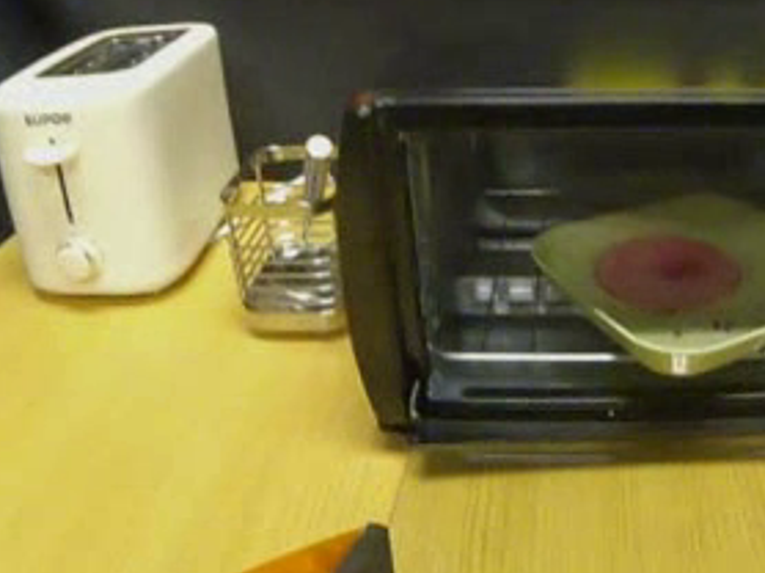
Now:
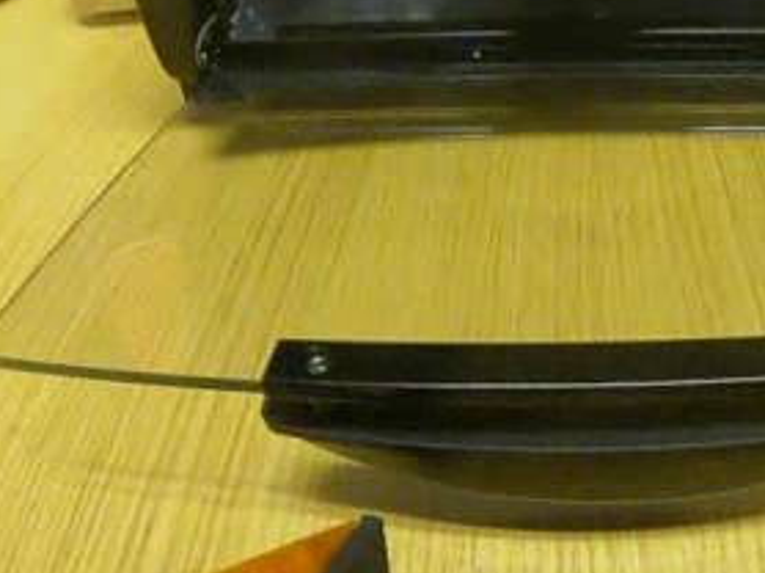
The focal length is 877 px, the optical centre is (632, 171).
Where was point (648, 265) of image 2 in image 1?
[739, 564]
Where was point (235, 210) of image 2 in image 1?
[447, 523]
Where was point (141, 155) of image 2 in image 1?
[364, 477]
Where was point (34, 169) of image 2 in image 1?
[262, 475]
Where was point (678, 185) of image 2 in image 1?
[754, 503]
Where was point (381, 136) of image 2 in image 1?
[539, 463]
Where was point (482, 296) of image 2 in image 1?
out of view
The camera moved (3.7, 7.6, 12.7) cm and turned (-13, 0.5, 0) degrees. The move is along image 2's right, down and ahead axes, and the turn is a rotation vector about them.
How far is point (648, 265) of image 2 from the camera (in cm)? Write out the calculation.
Match in image 1: (739, 564)
Lens distortion: too large to triangulate
Depth: about 23.2 cm
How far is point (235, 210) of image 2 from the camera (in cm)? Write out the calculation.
Match in image 1: (447, 523)
Lens distortion: too large to triangulate
Depth: about 24.7 cm
